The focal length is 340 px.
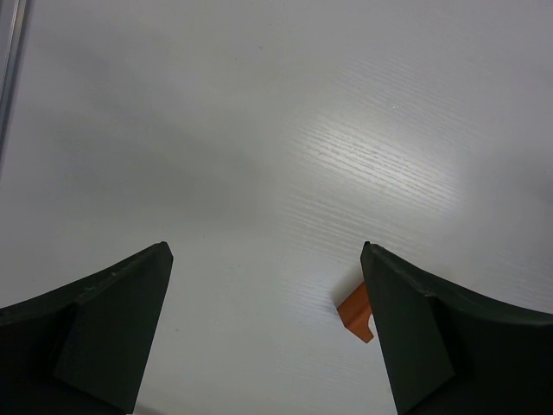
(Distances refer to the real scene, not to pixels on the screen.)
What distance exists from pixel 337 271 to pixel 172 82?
0.212m

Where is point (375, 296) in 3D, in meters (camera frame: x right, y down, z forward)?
(0.036, 0.033, 0.127)

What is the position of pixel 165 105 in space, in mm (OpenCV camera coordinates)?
(-89, -80, 262)

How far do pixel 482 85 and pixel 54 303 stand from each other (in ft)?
1.063

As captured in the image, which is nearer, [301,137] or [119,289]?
[119,289]

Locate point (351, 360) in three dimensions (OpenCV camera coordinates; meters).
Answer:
(0.072, 0.154, 0.340)

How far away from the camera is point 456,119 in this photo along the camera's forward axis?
285 mm

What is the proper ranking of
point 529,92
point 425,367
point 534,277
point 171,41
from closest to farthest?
point 425,367
point 171,41
point 529,92
point 534,277

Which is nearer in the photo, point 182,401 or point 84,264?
point 84,264

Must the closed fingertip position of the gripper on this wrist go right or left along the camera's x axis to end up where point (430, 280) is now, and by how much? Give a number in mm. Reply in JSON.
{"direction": "right", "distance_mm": 50}

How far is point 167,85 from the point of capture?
0.258m

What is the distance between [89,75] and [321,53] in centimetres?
17.7

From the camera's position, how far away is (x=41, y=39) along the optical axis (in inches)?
9.56

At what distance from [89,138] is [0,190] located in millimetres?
84

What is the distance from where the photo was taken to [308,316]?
32.2cm

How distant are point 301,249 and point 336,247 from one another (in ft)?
0.106

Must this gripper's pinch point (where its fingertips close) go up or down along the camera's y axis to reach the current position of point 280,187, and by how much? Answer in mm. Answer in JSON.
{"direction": "up", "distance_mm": 36}

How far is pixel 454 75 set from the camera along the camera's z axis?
27.5 centimetres

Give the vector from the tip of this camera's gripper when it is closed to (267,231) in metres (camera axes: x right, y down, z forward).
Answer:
(-0.004, 0.002, 0.147)

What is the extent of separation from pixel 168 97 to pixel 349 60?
14.5 cm

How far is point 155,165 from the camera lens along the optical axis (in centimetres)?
27.3

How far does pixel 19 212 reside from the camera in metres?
0.273

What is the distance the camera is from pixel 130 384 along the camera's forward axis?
4.25 inches

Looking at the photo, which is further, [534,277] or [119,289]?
[534,277]

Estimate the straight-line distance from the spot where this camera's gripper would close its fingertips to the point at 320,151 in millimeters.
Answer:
153

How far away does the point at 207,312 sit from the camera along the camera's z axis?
312 mm

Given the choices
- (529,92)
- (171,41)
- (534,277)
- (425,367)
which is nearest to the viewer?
(425,367)
